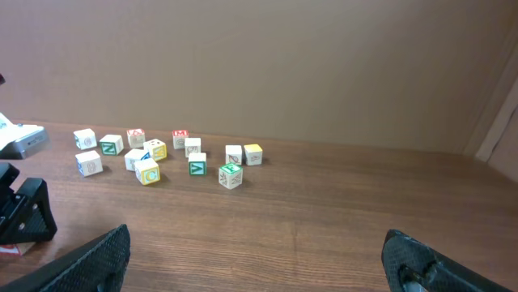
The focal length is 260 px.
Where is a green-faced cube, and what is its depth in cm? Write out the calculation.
Location: (197, 157)
Edge pixels: (197, 153), (197, 174)
Size in the image = 174 - 153 = 21 px
True size ≈ 3.7 cm
Depth = focal length · true size / size in the image = 260 · 3.7 / 21 = 45.8 cm
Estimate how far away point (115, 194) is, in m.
0.40
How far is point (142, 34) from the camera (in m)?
0.55
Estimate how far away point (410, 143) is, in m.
0.64
